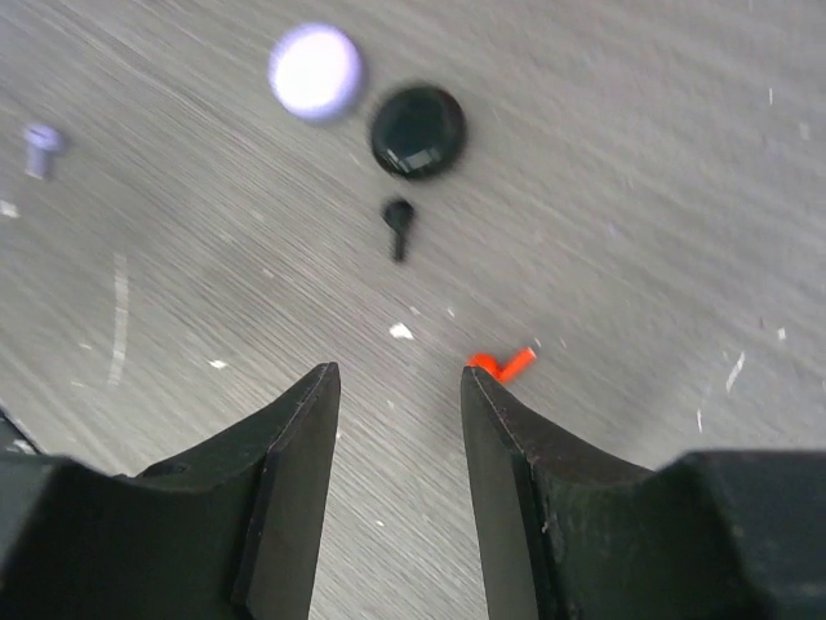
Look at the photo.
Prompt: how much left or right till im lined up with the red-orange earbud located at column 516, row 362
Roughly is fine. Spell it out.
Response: right five centimetres

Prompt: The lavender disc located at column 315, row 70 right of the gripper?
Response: no

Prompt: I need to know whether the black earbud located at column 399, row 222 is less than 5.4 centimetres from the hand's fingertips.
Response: no

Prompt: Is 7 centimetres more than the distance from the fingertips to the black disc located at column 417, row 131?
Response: no

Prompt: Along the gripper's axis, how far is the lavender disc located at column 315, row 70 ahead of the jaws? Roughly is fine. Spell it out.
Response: eighteen centimetres

